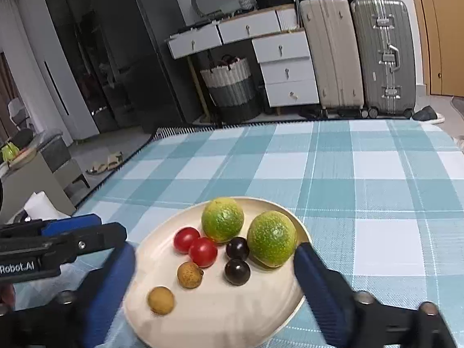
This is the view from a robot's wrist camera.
Input: what is distance of the plate near (217, 320) to the camera
Roughly is fine.
Output: ~0.22 metres
Input: how wide is the small brown fruit near (189, 274), more than 0.01 metres?
Output: yes
Input: Estimate the distance from the camera to the small brown fruit near (189, 274). Roughly is fine.
Output: ~0.26 metres
